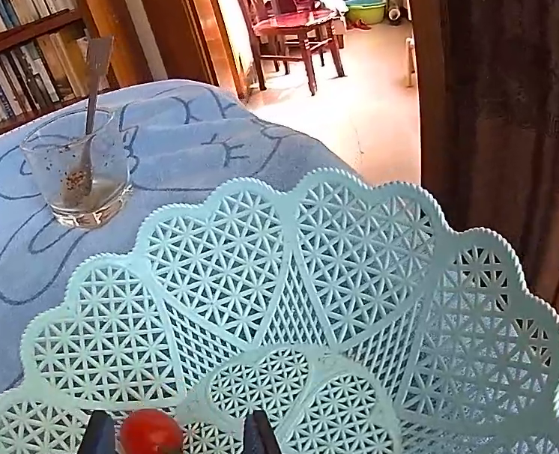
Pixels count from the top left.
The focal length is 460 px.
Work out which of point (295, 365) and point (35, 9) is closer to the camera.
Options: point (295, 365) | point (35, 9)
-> point (295, 365)
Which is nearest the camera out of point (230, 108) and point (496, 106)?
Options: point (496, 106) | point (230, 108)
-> point (230, 108)
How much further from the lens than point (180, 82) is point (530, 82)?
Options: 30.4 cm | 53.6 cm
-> 30.4 cm
